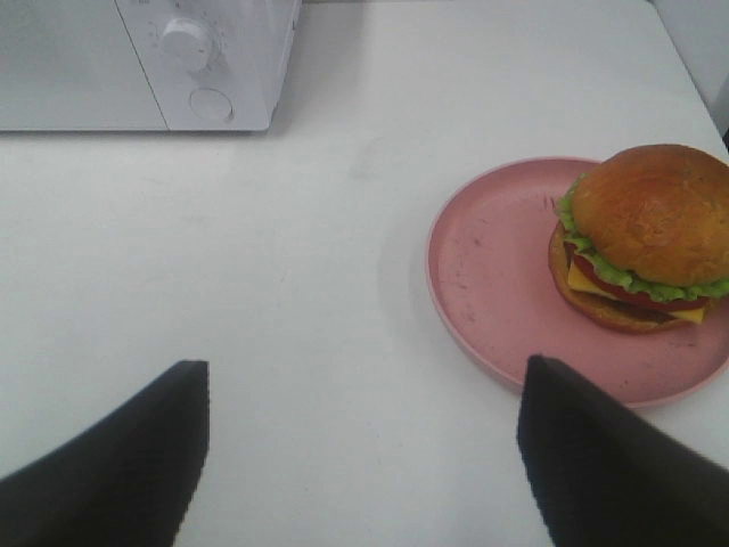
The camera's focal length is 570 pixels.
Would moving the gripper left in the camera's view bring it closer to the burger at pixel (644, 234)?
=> no
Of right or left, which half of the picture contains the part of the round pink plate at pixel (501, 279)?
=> right
